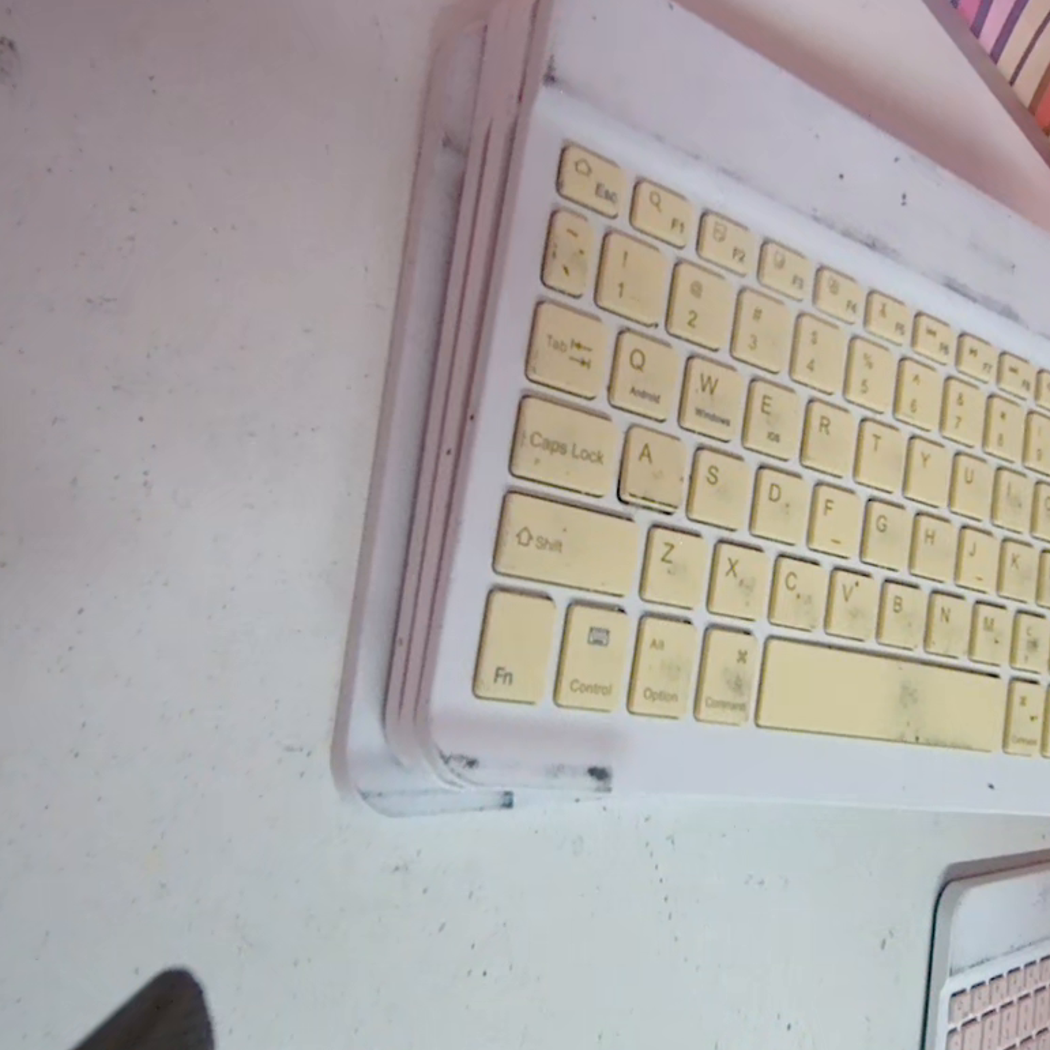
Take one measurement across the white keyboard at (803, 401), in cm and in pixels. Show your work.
Actual span ≈ 15.4 cm
Opposite edges: (769, 795), (830, 105)
Span in the image = √((830 − 769)² + (795 − 105)²) = 693 px
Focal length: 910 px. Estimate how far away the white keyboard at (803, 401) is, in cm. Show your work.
Distance = focal length × actual span / span in the image = 910 × 15.4 / 693 = 20.2 cm
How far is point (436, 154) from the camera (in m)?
0.179
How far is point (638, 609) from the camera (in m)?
0.188
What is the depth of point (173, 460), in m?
0.150
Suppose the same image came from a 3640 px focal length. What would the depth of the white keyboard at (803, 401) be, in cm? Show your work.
Distance = focal length × actual span / span in the image = 3640 × 15.4 / 693 = 80.9 cm
